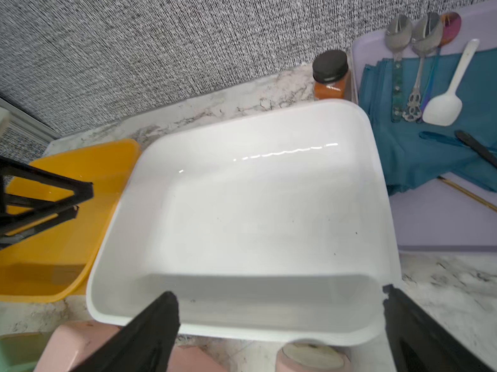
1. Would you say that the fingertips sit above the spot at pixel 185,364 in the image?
Yes.
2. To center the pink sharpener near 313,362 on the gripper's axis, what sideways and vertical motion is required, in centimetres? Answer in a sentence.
It's 2.4 cm to the right and 9.4 cm down in the gripper's frame.
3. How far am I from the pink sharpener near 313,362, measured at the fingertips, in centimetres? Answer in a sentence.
The distance from the fingertips to the pink sharpener near 313,362 is 10.1 cm.
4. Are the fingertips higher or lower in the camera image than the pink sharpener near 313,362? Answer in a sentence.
In the camera image, the fingertips appear higher than the pink sharpener near 313,362.
